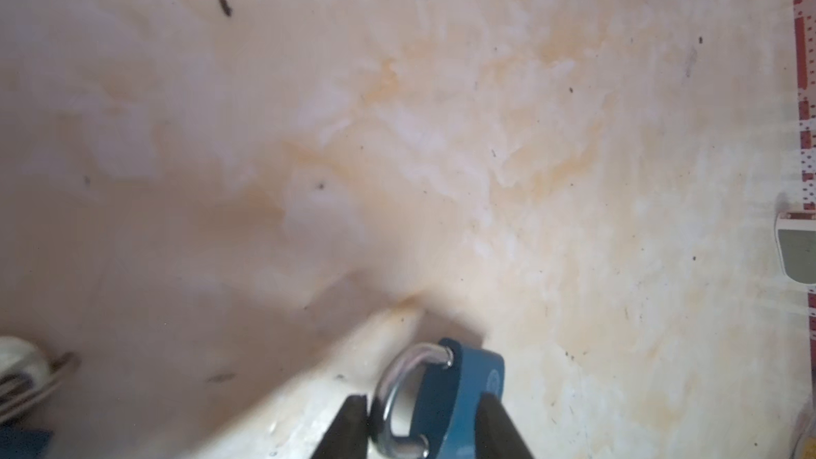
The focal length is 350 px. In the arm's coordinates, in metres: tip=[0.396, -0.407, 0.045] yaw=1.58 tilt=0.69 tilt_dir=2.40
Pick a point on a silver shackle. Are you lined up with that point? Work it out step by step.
Silver shackle: at (402, 448)
Spot straight below the gripper: (400, 401)
Offset right in the image ~ 0.000 m
Offset up in the image ~ -0.012 m
Image right, in the arm's axes = (cos(yaw), sin(yaw)) = (cos(1.58), sin(1.58)) = (-0.009, 1.000)
Image up, in the arm's axes = (-sin(yaw), cos(yaw)) = (-1.000, -0.009)
Move = offset right * image right + offset up * image up = 0.000 * (-0.009, 1.000) + (-0.012) * (-1.000, -0.009) = (0.012, 0.000) m
New position = tip + move = (0.396, -0.407) + (0.012, 0.000) = (0.408, -0.407) m
Distance to move = sqrt(0.012**2 + 0.000**2) = 0.012 m
Lined up (within 0.02 m)? 0.012 < 0.02, so yes
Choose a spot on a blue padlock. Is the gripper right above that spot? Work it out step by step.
Blue padlock: at (464, 372)
Spot straight below the gripper: (400, 401)
Offset right in the image ~ 0.023 m
Offset up in the image ~ 0.004 m
Image right, in the arm's axes = (cos(yaw), sin(yaw)) = (cos(1.58), sin(1.58)) = (-0.009, 1.000)
Image up, in the arm's axes = (-sin(yaw), cos(yaw)) = (-1.000, -0.009)
Move = offset right * image right + offset up * image up = 0.023 * (-0.009, 1.000) + 0.004 * (-1.000, -0.009) = (-0.004, 0.023) m
New position = tip + move = (0.396, -0.407) + (-0.004, 0.023) = (0.392, -0.384) m
Distance to move = sqrt((-0.004)**2 + 0.023**2) = 0.023 m
Lined up (within 0.02 m)? 0.023 >= 0.02, so no
